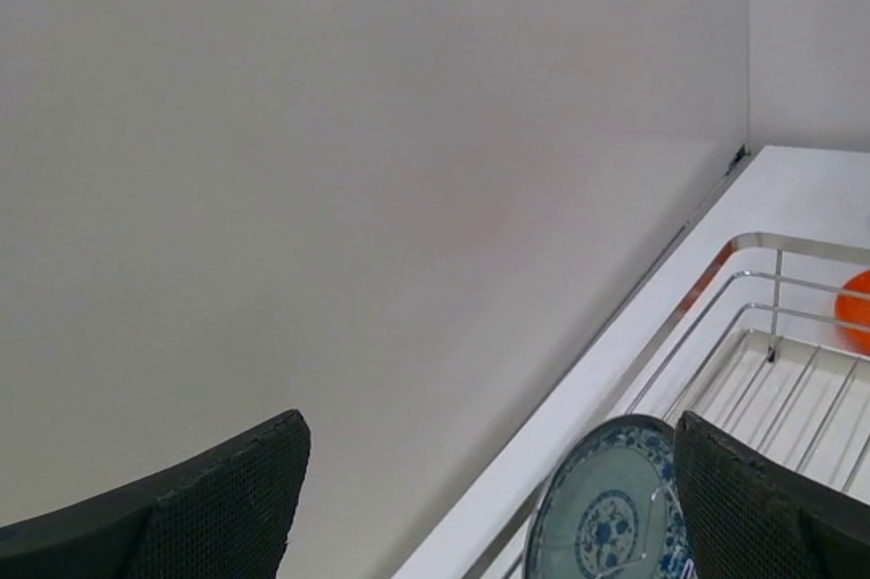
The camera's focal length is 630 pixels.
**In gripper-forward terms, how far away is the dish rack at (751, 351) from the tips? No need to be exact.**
266 mm

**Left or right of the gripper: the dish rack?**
right

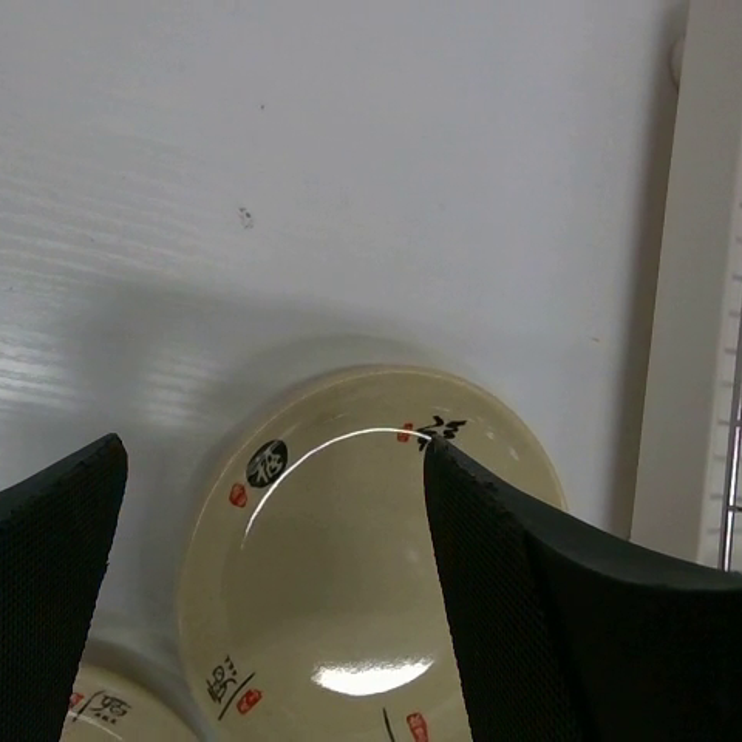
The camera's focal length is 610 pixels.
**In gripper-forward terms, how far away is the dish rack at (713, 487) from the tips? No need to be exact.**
24 mm

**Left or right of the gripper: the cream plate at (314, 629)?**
right

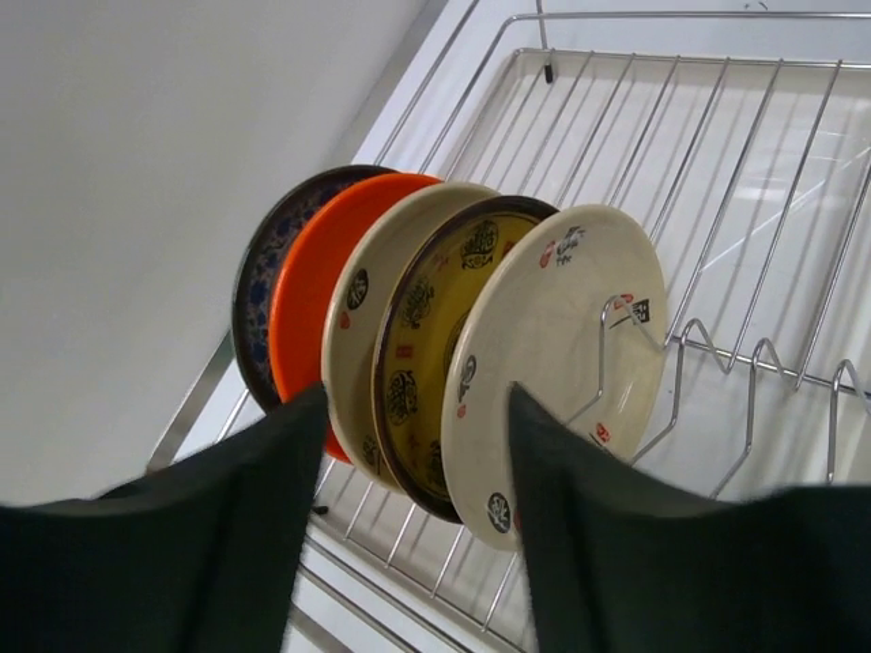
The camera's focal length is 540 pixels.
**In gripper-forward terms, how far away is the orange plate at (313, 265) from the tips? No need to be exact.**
86 mm

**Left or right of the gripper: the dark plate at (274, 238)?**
left

